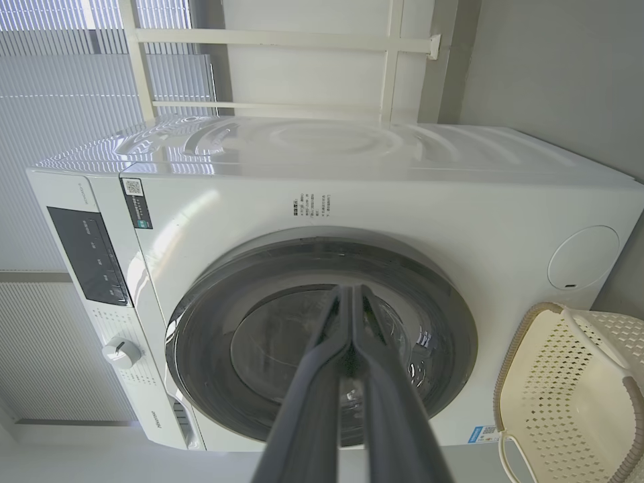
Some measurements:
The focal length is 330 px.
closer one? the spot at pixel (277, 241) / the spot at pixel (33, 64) the spot at pixel (277, 241)
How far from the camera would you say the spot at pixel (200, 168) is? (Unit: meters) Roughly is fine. 0.41 m
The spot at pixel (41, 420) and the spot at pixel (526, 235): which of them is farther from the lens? the spot at pixel (41, 420)
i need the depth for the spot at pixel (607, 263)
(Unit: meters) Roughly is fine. 0.42 m
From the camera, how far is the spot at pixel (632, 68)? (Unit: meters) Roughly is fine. 0.41 m
